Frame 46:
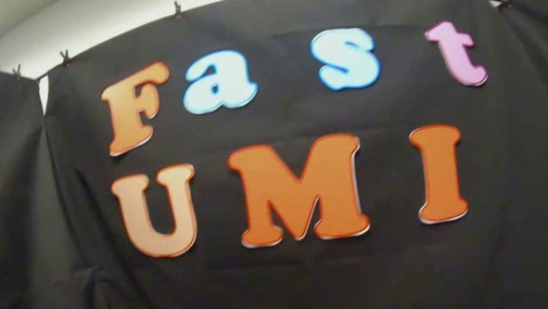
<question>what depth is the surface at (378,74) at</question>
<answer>Looks like 95.4 centimeters.</answer>
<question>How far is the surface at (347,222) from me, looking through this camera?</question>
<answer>Roughly 87.1 centimeters.</answer>
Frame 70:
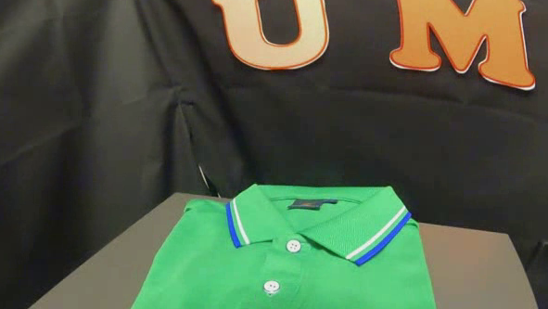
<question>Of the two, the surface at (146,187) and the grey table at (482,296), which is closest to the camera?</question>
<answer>That would be the grey table at (482,296).</answer>
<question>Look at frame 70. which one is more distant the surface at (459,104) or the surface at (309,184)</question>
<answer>It's the surface at (309,184).</answer>
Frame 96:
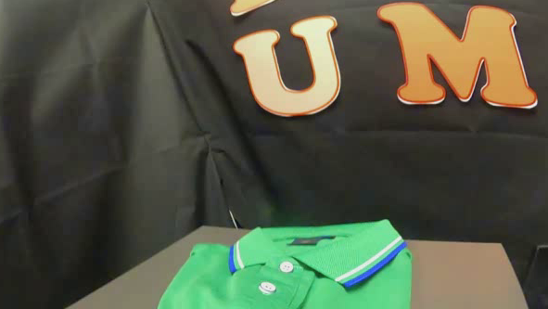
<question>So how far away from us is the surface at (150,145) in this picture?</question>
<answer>That's 99.7 centimeters.</answer>
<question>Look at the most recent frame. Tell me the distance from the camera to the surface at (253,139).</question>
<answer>Approximately 109.9 centimeters.</answer>
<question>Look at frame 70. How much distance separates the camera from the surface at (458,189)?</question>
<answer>Estimated at 77.3 centimeters.</answer>
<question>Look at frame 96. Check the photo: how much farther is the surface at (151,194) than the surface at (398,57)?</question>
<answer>About 22.2 centimeters further away.</answer>
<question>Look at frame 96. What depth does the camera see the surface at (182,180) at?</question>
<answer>That's 106.6 centimeters.</answer>
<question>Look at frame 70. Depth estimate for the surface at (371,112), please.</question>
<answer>I'd say 83.0 centimeters.</answer>
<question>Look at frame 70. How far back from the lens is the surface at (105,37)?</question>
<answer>Approximately 83.3 centimeters.</answer>
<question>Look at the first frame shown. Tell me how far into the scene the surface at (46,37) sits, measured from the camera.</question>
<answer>About 119.3 centimeters from the camera.</answer>
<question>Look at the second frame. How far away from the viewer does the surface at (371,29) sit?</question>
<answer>Looks like 72.8 centimeters.</answer>
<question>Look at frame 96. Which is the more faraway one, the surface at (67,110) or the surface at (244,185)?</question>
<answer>Looks like the surface at (244,185).</answer>
